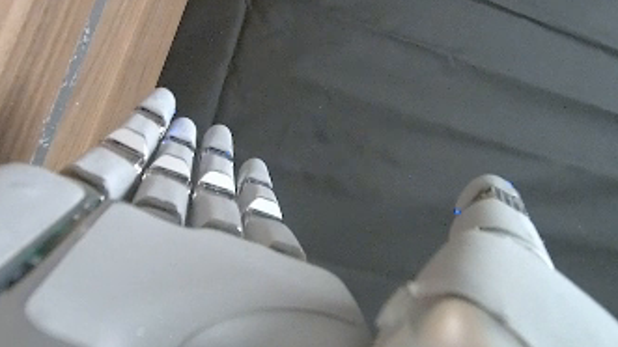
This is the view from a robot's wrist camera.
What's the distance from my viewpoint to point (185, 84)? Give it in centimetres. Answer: Roughly 48.5 centimetres.
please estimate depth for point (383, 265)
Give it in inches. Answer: Roughly 21.6 inches.
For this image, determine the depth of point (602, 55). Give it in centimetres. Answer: Roughly 62.4 centimetres.
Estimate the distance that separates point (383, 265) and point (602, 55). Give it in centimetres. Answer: Roughly 41.6 centimetres.
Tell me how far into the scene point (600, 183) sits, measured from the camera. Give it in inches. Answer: Roughly 24.7 inches.
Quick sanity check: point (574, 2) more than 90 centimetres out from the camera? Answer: Nope.
